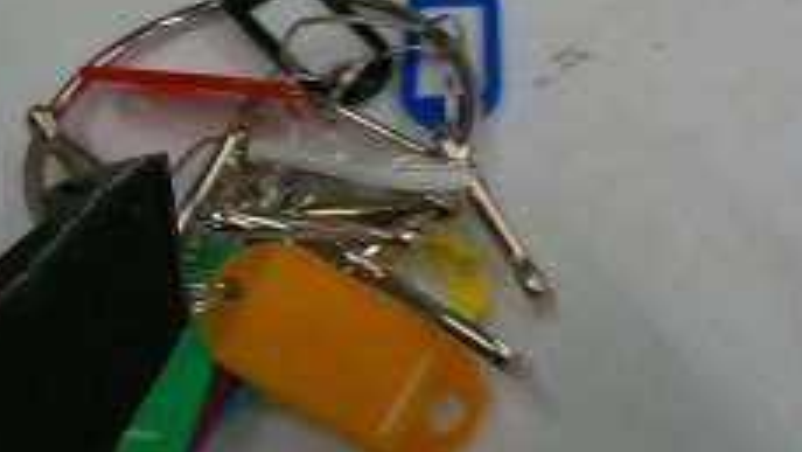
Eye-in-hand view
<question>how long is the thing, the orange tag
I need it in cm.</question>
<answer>Approx. 4.9 cm</answer>
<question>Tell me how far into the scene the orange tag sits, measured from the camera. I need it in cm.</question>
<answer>Approx. 11.8 cm</answer>
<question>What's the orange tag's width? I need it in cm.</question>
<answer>Approx. 2.2 cm</answer>
